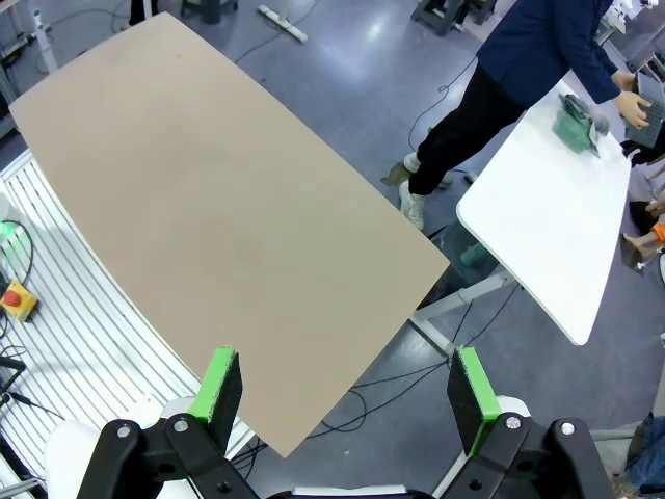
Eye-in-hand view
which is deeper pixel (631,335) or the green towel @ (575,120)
Pixel (631,335) is the farther one.
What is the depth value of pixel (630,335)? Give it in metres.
Approximately 2.233 m.
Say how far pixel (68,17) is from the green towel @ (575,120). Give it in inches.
Approximately 132.5 in.
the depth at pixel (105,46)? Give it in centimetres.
I'd estimate 87.5 cm.
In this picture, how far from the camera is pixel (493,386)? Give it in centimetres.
180.7 cm or so.
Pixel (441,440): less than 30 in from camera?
No.
